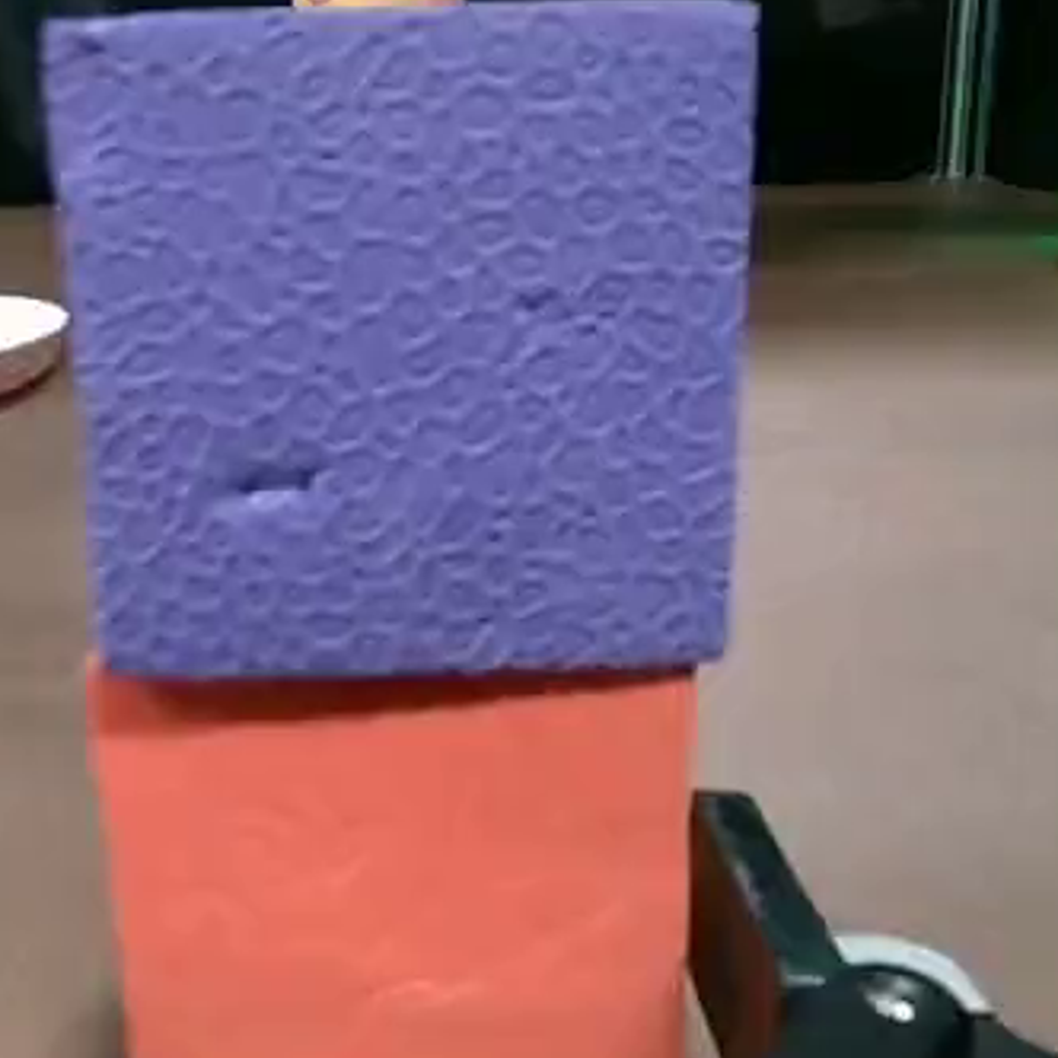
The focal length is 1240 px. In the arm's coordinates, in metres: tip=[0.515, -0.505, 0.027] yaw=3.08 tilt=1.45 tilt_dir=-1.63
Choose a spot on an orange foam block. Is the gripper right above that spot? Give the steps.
Orange foam block: at (393, 903)
Spot straight below the gripper: (344, 996)
Error right in the image ≈ 0.008 m
Error up in the image ≈ -0.030 m, ignoring height (the point only appears above the landing spot because of the viewpoint)
Image right, in the arm's axes = (cos(yaw), sin(yaw)) = (cos(3.08), sin(3.08)) = (-0.998, 0.062)
Image up, in the arm's axes = (-sin(yaw), cos(yaw)) = (-0.062, -0.998)
Move = error right × image right + error up × image up = 0.008 × (-0.998, 0.062) + (-0.030) × (-0.062, -0.998) = (-0.006, 0.030) m
Goal = tip + move = (0.515, -0.505) + (-0.006, 0.030) = (0.509, -0.475) m
Length of the move = √((-0.006)² + 0.030²) = 0.031 m
Lined up (within 0.02 m)? 0.031 ≥ 0.02, so no
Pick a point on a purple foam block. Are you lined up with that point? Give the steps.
Purple foam block: at (409, 342)
Spot straight below the gripper: (344, 996)
Error right in the image ≈ 0.012 m
Error up in the image ≈ -0.032 m, ignoring height (the point only appears above the landing spot because of the viewpoint)
Image right, in the arm's axes = (cos(yaw), sin(yaw)) = (cos(3.08), sin(3.08)) = (-0.998, 0.062)
Image up, in the arm's axes = (-sin(yaw), cos(yaw)) = (-0.062, -0.998)
Move = error right × image right + error up × image up = 0.012 × (-0.998, 0.062) + (-0.032) × (-0.062, -0.998) = (-0.010, 0.033) m
Goal = tip + move = (0.515, -0.505) + (-0.010, 0.033) = (0.505, -0.472) m
Length of the move = √((-0.010)² + 0.033²) = 0.034 m
Lined up (within 0.02 m)? 0.034 ≥ 0.02, so no
